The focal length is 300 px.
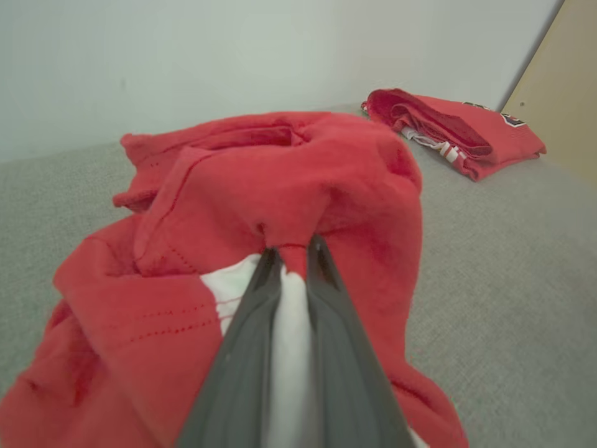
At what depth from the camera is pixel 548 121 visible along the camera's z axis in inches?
34.93

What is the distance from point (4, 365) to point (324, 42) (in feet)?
1.98

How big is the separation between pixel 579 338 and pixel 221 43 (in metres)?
0.52

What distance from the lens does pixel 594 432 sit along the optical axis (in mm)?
150

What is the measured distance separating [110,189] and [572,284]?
0.36 m

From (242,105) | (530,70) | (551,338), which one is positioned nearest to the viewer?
(551,338)

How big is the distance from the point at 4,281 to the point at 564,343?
32.7cm

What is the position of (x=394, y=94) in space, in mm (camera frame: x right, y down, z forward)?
(117, -157, 371)

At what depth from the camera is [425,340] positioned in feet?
0.54

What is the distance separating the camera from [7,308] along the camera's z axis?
0.423ft

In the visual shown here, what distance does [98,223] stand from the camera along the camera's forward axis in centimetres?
17.8

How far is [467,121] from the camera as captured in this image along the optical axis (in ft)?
1.13

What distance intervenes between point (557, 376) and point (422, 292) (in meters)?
0.09

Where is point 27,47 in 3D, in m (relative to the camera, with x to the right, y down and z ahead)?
(-0.301, -0.197, 0.316)

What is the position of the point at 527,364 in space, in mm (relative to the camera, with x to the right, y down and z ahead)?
(134, 82, 169)

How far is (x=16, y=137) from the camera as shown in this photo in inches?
13.90

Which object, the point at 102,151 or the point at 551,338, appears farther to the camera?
the point at 102,151

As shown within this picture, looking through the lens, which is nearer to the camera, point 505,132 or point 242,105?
point 505,132

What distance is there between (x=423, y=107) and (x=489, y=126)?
0.10 m

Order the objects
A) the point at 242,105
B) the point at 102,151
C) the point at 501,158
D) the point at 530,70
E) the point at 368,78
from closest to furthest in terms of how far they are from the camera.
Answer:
1. the point at 102,151
2. the point at 501,158
3. the point at 242,105
4. the point at 368,78
5. the point at 530,70

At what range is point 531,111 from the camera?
960 mm

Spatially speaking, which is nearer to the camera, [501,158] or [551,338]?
[551,338]

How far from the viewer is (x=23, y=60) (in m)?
0.32
